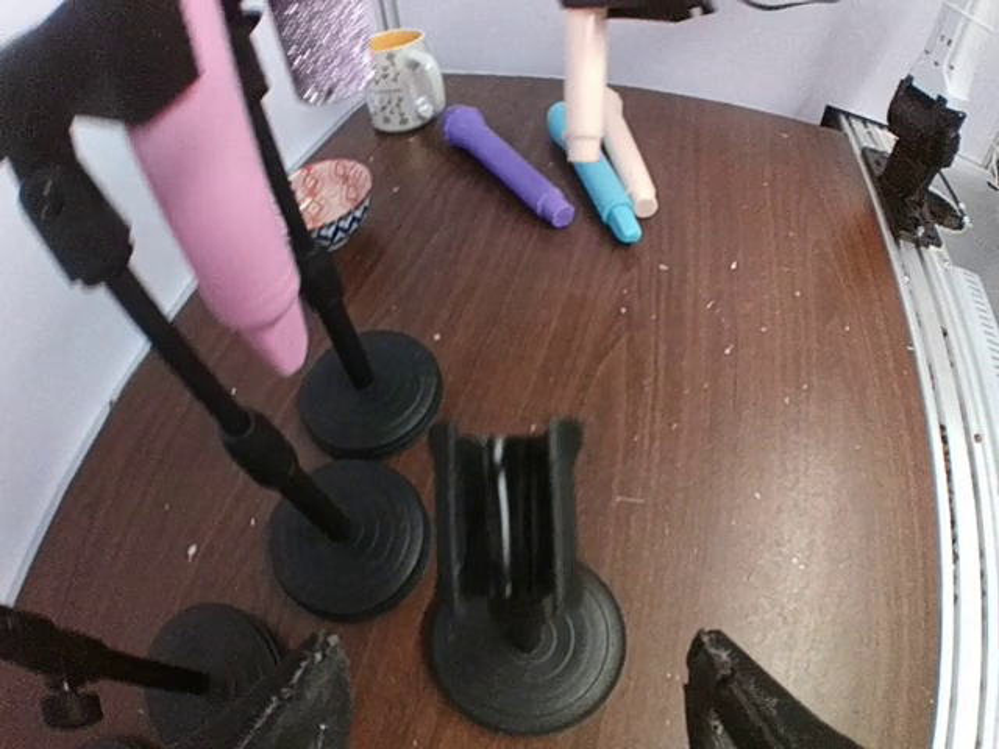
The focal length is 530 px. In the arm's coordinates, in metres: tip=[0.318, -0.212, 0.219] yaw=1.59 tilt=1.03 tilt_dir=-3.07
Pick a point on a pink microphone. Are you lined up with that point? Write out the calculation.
Pink microphone: pixel (199, 156)
Spot straight below the gripper: (550, 693)
Offset right in the image ≈ -0.073 m
Offset up in the image ≈ 0.097 m
Image right, in the arm's axes = (cos(yaw), sin(yaw)) = (cos(1.59), sin(1.59)) = (-0.019, 1.000)
Image up, in the arm's axes = (-sin(yaw), cos(yaw)) = (-1.000, -0.019)
Move = offset right × image right + offset up × image up = -0.073 × (-0.019, 1.000) + 0.097 × (-1.000, -0.019) = (-0.096, -0.075) m
New position = tip + move = (0.318, -0.212) + (-0.096, -0.075) = (0.222, -0.287) m
Length of the move = √((-0.096)² + (-0.075)²) = 0.122 m
Lined up (within 0.02 m)? 0.122 ≥ 0.02, so no
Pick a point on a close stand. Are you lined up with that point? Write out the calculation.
Close stand: pixel (494, 570)
Spot straight below the gripper: (550, 693)
Offset right in the image ≈ -0.008 m
Offset up in the image ≈ 0.026 m
Image right, in the arm's axes = (cos(yaw), sin(yaw)) = (cos(1.59), sin(1.59)) = (-0.019, 1.000)
Image up, in the arm's axes = (-sin(yaw), cos(yaw)) = (-1.000, -0.019)
Move = offset right × image right + offset up × image up = -0.008 × (-0.019, 1.000) + 0.026 × (-1.000, -0.019) = (-0.026, -0.008) m
New position = tip + move = (0.318, -0.212) + (-0.026, -0.008) = (0.292, -0.220) m
Length of the move = √((-0.026)² + (-0.008)²) = 0.027 m
Lined up (within 0.02 m)? 0.027 ≥ 0.02, so no
